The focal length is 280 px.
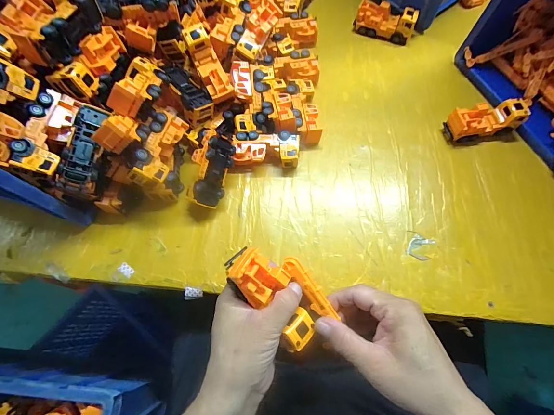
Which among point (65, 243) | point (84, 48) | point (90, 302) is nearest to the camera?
point (84, 48)

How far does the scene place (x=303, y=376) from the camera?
1.392 feet

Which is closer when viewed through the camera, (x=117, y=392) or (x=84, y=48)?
(x=84, y=48)

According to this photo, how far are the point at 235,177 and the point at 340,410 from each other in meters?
0.346

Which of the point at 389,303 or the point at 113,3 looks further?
the point at 113,3

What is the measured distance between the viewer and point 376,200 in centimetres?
40.5

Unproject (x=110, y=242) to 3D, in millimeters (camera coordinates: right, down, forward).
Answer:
(-231, 48, 389)

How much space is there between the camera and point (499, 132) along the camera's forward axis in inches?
17.13

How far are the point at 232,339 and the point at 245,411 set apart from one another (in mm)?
62

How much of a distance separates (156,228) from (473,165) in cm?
47.7

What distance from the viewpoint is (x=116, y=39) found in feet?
1.239

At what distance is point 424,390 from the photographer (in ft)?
0.729

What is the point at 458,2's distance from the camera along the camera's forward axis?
545mm

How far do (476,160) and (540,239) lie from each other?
13.4 cm

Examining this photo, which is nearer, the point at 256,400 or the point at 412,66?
the point at 256,400

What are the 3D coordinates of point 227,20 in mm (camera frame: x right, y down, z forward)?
(-77, -291, 436)

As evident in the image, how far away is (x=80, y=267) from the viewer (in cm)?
37.8

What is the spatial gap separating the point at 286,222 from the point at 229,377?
8.20 inches

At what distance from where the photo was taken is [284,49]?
0.473 m

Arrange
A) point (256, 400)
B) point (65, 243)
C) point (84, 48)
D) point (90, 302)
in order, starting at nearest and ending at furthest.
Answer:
point (256, 400)
point (84, 48)
point (65, 243)
point (90, 302)

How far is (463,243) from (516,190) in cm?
12.4

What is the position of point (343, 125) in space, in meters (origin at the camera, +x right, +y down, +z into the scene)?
(0.108, -0.133, 0.456)

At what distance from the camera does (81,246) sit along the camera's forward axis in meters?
0.389
